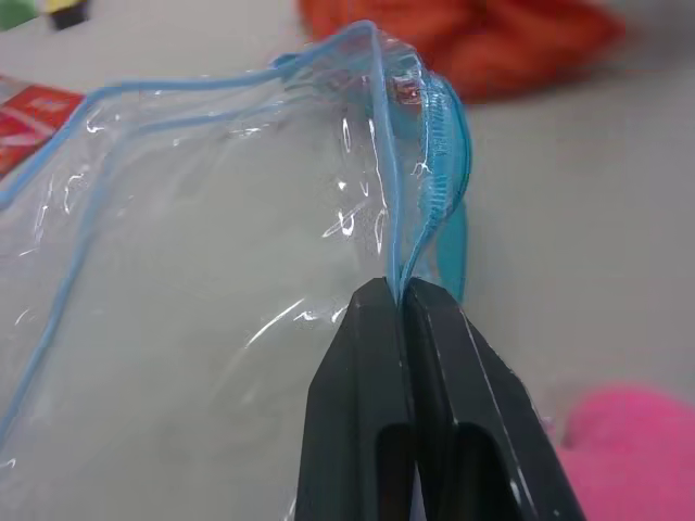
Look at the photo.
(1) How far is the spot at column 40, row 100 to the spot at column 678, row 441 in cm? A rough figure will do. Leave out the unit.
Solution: 49
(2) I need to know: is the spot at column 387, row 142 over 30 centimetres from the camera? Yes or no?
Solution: no
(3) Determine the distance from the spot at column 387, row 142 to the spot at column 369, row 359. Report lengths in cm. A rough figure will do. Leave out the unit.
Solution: 7
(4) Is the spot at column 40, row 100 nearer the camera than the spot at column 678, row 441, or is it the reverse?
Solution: spot at column 678, row 441
